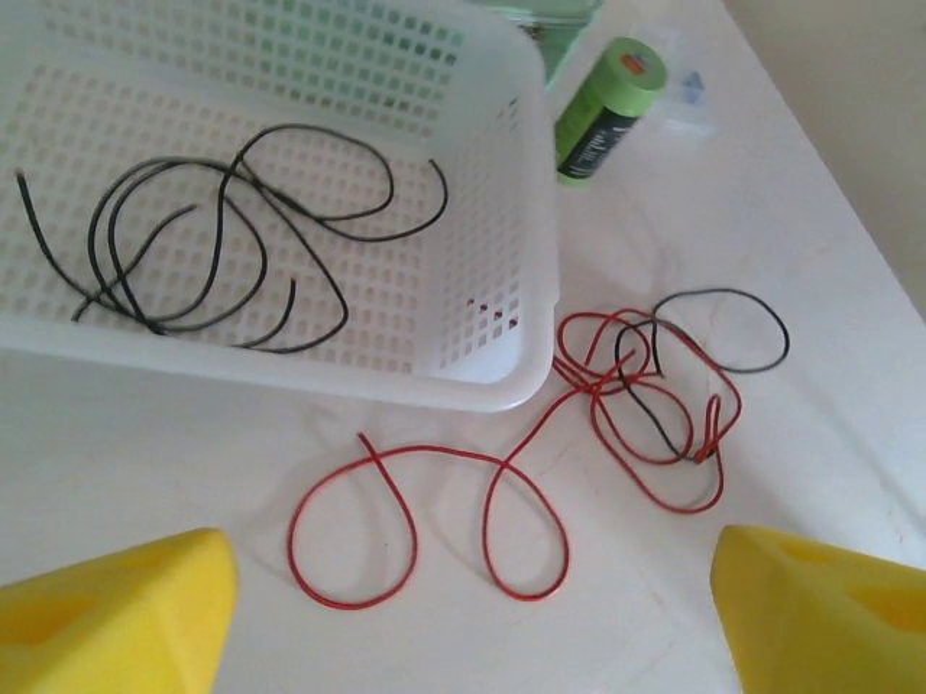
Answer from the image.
Suppose another picture is butted against this photo's right edge. Is the small green cylinder at (x=628, y=78) nearer that shared border than the opposite edge?
(A) no (B) yes
Answer:
(B)
Someone directly in front of the camera, looking back at it, wants to face the small green cylinder at (x=628, y=78). Should they turn right or left?
(A) left (B) right
Answer:
(A)
